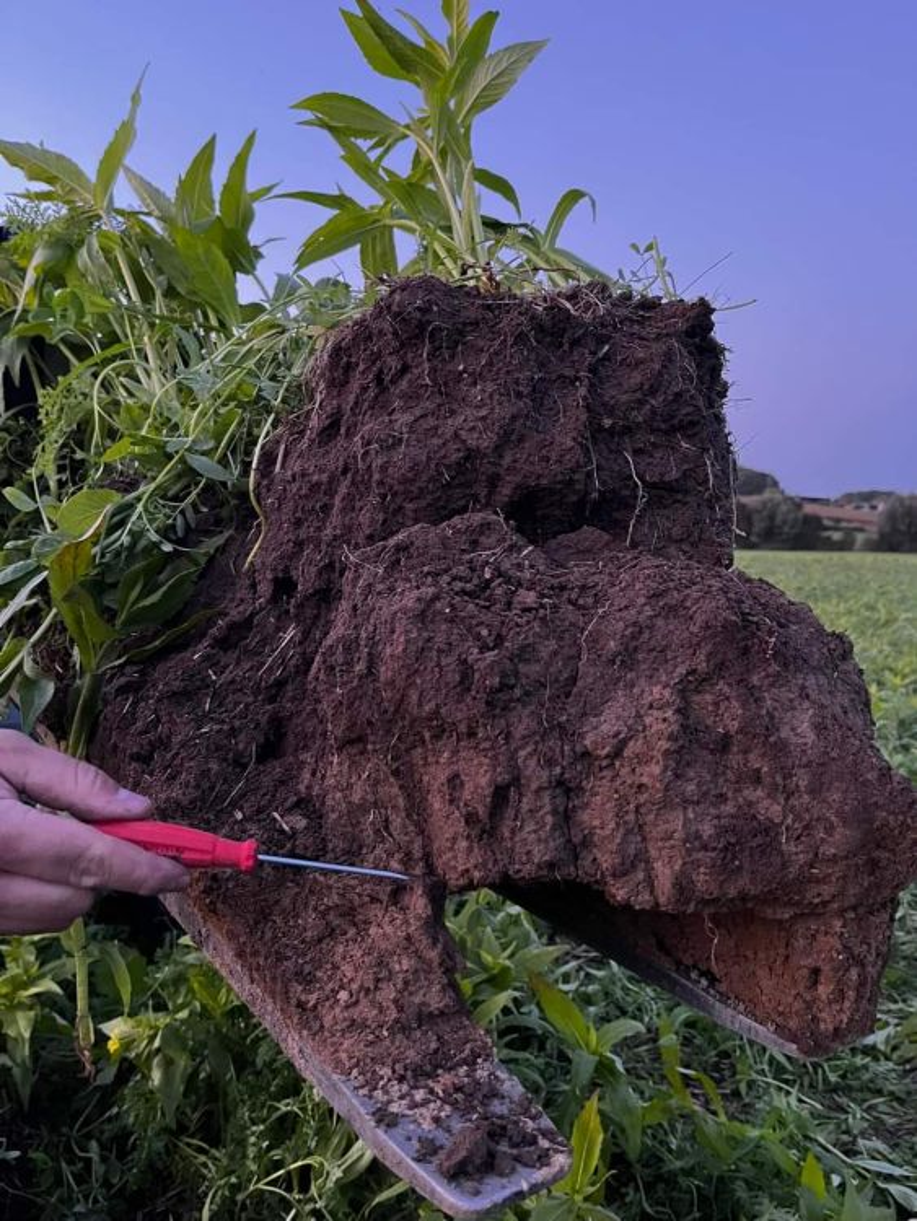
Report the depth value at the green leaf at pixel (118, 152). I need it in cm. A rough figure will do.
70
